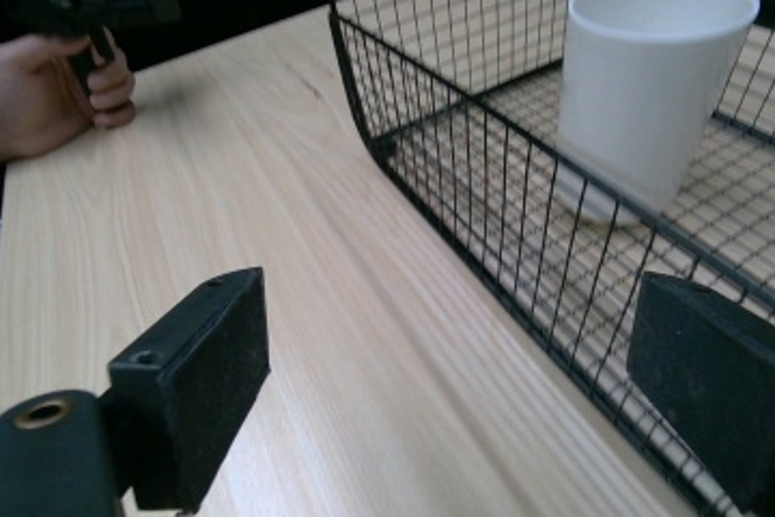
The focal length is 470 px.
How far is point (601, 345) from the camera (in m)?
0.215
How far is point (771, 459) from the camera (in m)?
0.063
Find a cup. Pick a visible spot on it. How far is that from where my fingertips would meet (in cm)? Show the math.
Where the fingertips would meet: at (438, 285), depth ≈ 11.2 cm
Cup: at (651, 48), depth ≈ 17.7 cm
Ahead = object depth - fingertip depth = 17.7 - 11.2 = 6.5 cm
Right of the fingertips ≈ 8.6 cm
Down from the fingertips ≈ -8.6 cm
Distance = sqrt(ahead^2 + right^2 + down^2) = sqrt(6.5^2 + 8.6^2 + (-8.6)^2) = 13.8 cm
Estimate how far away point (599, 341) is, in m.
0.217
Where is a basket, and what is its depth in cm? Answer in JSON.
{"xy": [451, 61], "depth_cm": 42.1}
